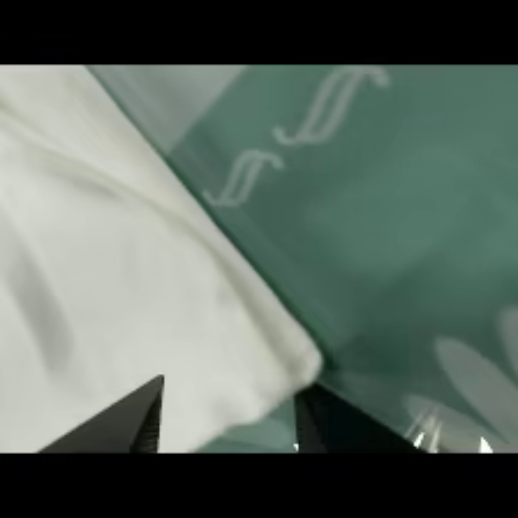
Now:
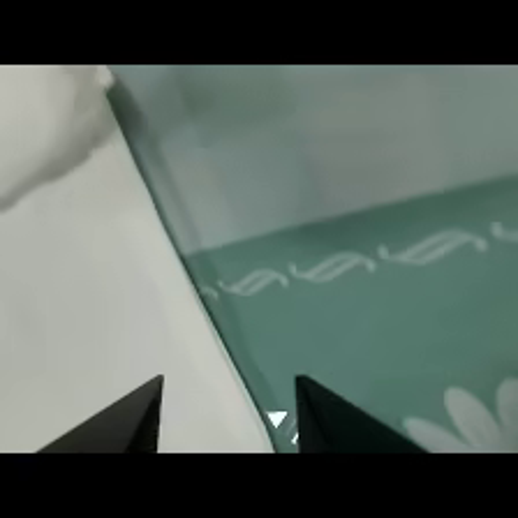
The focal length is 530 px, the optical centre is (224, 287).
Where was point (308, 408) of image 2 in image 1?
on the gripper
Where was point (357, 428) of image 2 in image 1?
on the gripper
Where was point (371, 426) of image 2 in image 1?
on the gripper
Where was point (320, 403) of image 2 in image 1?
on the gripper
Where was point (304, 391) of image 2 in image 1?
on the gripper
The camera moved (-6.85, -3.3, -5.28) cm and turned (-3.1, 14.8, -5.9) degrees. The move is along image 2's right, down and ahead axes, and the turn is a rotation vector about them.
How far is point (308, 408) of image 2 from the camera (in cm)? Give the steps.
Match in image 1: it moves with the camera, so can't triangulate
Depth by eye ≈ 17.5 cm
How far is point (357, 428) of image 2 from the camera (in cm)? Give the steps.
Match in image 1: it moves with the camera, so can't triangulate
Depth by eye ≈ 14.6 cm
